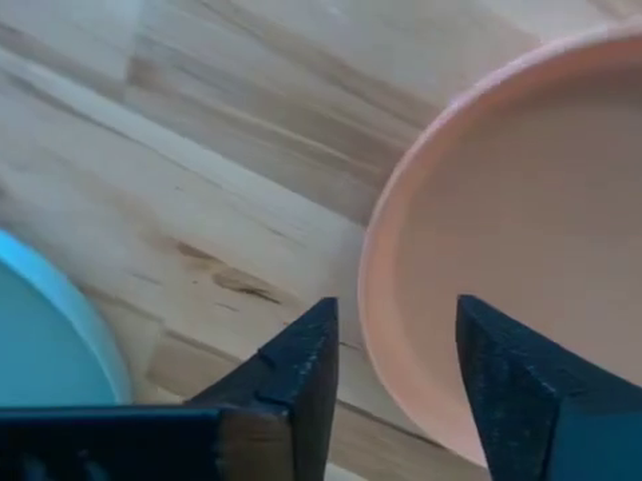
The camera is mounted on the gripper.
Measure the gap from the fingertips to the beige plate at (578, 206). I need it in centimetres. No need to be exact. 10 cm
